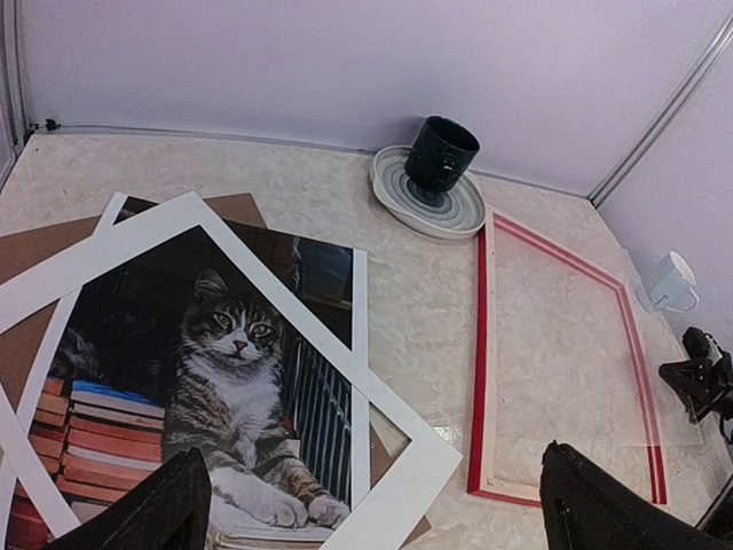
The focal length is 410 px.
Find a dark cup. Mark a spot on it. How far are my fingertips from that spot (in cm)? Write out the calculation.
Where the fingertips would meet: pixel (372, 475), depth ≈ 9.4 cm
Dark cup: pixel (443, 148), depth ≈ 52.6 cm
Ahead = object depth − fingertip depth = 52.6 − 9.4 = 43.2 cm
Right of the fingertips ≈ 10.2 cm
Down from the fingertips ≈ -22.3 cm
Straight-line distance = √(ahead² + right² + down²) = √(43.2² + 10.2² + (-22.3)²) = 49.7 cm
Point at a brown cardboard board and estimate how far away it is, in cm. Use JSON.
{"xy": [24, 249], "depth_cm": 30.4}
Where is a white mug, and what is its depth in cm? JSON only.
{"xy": [670, 281], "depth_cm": 60.5}
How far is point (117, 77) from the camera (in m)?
0.415
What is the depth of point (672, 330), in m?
0.728
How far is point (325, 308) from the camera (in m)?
0.400
